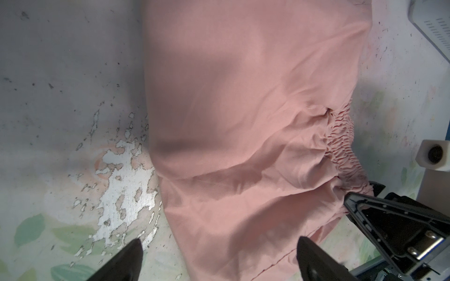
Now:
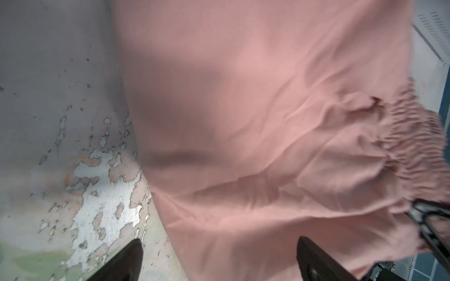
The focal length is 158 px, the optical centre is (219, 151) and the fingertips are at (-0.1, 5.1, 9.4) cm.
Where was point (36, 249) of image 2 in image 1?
[70, 222]
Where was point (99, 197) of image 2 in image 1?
[122, 181]
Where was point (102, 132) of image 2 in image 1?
[127, 125]
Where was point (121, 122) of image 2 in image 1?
[143, 117]
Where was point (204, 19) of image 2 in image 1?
[217, 30]
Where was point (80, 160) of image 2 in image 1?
[108, 148]
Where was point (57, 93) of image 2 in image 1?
[93, 91]
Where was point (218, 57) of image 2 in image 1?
[225, 60]
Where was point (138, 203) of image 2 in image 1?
[154, 189]
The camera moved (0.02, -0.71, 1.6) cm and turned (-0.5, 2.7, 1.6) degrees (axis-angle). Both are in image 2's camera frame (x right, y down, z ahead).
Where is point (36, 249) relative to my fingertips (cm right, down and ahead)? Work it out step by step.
Same point in image 1: (70, 222)
Lens distortion: small
With the camera's turn undone = (70, 222) rotated by (0.5, -2.7, -1.6) degrees = (58, 228)
Shift in x = 58 - 36 = 22 px
Pixels from centre = 58 - 219 = -161 px
Depth = (focal length * move right - pixels from centre * move ahead) / shift = (158 * 0.02 - (-161) * 1.6) / 22 = (3.16 - (-257.6)) / 22 = 260.76 / 22 = 11.9 cm
Right of the camera ≈ -13.9 cm
Down from the camera ≈ 6.9 cm
From the fingertips = (right, down, depth) - fingertips = (-13.9, 6.9, 11.9) - (-0.1, 5.1, 9.4) = (-13.8, 1.8, 2.5) cm
If I closed now, would that point be between the fingertips? no
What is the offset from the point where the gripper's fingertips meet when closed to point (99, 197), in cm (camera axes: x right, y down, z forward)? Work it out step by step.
Same point in image 1: (122, 181)
Lens distortion: small
With the camera's turn undone = (122, 181) rotated by (0.5, -2.7, -1.6) degrees = (113, 183)
Shift in x = 113 - 99 = 14 px
Pixels from centre = 113 - 219 = -106 px
Depth = (focal length * move right - pixels from centre * move ahead) / shift = (158 * 0.02 - (-106) * 1.6) / 14 = (3.16 - (-169.6)) / 14 = 172.76 / 14 = 12.3 cm
Right of the camera ≈ -9.4 cm
Down from the camera ≈ 3.4 cm
From the fingertips = (right, down, depth) - fingertips = (-9.4, 3.4, 12.3) - (-0.1, 5.1, 9.4) = (-9.3, -1.7, 2.9) cm
If I closed now, would that point be between the fingertips? no
